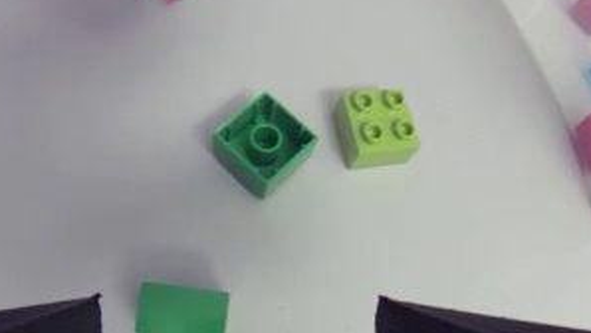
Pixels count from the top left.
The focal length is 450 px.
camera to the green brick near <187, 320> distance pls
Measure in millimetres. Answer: Roughly 146mm
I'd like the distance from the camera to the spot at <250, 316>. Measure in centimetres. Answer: Roughly 18.0cm
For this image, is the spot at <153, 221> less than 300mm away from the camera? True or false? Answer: True
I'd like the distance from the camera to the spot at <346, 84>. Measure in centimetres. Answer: Roughly 23.3cm
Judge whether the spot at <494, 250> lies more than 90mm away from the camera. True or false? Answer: True
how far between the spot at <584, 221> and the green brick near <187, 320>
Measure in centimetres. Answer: Roughly 22.8cm
